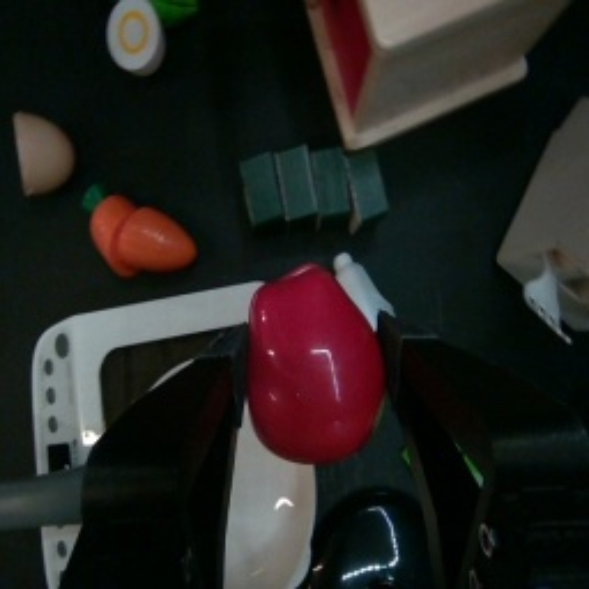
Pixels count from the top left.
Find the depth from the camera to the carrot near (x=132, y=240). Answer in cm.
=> Looks like 24.8 cm.
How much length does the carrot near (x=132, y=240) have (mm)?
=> Roughly 70 mm at its longest.
